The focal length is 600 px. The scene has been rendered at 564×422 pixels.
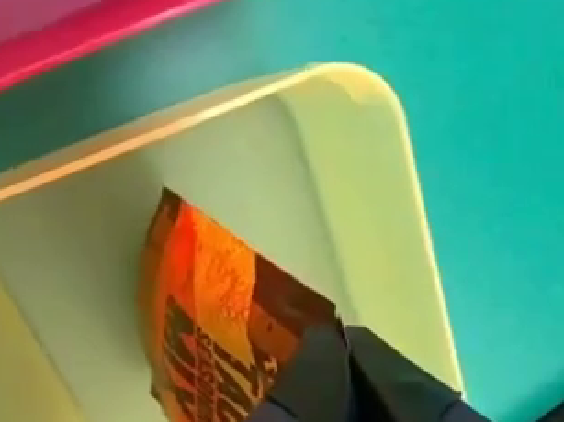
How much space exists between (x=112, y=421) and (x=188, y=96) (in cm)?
12.3

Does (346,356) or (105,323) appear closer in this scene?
(346,356)

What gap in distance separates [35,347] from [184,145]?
0.087m

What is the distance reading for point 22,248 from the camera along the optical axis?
0.194 meters

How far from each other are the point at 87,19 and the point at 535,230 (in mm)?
207

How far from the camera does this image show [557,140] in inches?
10.31

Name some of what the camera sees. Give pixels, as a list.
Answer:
- taco packet (223, 334)

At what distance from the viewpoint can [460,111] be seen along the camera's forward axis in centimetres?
24.2

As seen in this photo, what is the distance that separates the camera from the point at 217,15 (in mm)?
202

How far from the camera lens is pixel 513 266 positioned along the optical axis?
0.275m

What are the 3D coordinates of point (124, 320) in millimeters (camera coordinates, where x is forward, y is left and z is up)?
(213, 57, -39)

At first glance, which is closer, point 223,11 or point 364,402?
point 364,402

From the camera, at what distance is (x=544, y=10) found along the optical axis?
24.2 centimetres

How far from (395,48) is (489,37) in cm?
4.1

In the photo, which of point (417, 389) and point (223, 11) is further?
point (223, 11)

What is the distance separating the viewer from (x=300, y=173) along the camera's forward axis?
22.4 cm

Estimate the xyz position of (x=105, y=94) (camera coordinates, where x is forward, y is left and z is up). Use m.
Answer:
(0.195, 0.057, 0.037)

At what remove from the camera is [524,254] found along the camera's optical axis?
275 mm
